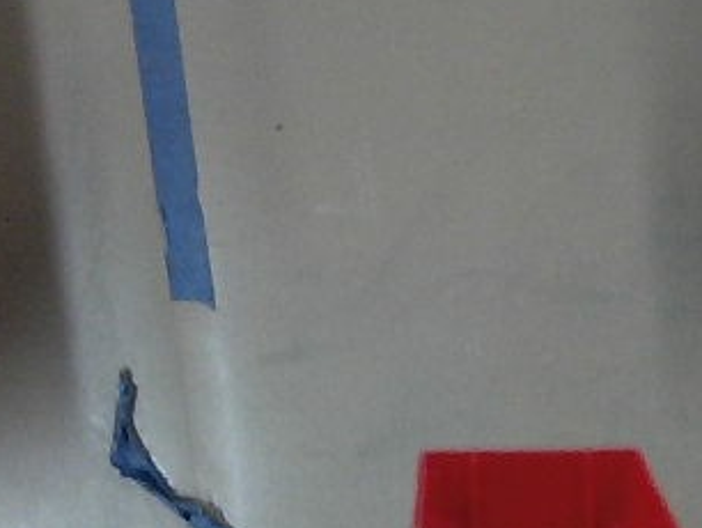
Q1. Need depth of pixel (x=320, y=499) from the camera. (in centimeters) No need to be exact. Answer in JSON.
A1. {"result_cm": 26}

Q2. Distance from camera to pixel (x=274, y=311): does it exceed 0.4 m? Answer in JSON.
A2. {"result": false}

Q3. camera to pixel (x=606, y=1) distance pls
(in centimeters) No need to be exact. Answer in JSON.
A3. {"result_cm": 24}

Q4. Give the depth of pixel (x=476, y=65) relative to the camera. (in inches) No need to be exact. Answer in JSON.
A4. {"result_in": 9}

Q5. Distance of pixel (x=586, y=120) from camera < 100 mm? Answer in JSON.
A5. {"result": false}

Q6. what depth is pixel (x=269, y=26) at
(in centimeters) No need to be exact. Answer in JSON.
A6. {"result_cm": 25}

